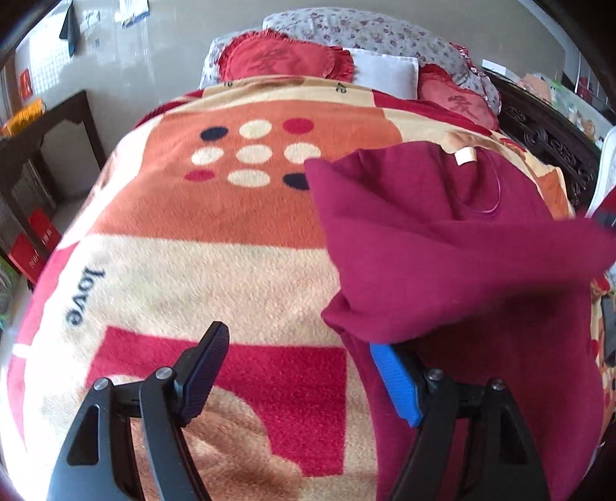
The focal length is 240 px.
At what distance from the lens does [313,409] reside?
0.115m

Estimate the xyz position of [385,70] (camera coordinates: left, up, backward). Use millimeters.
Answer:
(-291, 636, -545)

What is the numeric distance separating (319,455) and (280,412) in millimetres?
35

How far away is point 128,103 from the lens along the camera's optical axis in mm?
875

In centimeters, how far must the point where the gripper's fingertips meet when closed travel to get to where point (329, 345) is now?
2.7

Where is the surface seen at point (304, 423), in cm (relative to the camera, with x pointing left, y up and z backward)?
(-0.4, -8.9, -10.9)

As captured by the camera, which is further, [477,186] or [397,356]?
[477,186]

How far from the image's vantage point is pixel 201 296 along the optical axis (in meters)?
0.152

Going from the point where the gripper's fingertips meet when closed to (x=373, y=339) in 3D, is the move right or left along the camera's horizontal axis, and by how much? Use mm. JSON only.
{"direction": "right", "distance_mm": 35}

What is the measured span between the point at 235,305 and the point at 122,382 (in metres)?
0.095

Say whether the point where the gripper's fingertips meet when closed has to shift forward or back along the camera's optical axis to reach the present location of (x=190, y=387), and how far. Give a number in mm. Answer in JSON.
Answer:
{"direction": "back", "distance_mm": 61}

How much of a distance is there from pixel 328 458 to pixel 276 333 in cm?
8.5

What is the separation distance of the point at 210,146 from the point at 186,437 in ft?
0.929

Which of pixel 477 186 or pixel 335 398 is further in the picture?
pixel 477 186

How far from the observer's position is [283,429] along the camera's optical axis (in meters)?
0.107

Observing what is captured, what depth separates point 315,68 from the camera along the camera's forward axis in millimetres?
525

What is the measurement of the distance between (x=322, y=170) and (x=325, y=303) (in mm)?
103

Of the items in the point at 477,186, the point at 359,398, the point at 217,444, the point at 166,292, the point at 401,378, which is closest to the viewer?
the point at 401,378

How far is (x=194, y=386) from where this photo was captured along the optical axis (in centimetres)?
7.3

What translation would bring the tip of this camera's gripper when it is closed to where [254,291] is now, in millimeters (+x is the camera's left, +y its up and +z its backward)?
(29, 16, -28)

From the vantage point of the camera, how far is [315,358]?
0.437 ft

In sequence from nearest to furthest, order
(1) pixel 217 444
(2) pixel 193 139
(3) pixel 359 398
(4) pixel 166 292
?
(1) pixel 217 444 < (3) pixel 359 398 < (4) pixel 166 292 < (2) pixel 193 139

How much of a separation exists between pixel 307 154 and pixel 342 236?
14.2cm

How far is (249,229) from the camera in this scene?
0.617 feet

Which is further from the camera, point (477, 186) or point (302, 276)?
point (477, 186)

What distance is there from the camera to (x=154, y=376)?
2.69 inches

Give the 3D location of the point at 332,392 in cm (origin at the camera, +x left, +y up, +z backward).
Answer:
(-2.0, -7.4, -12.1)
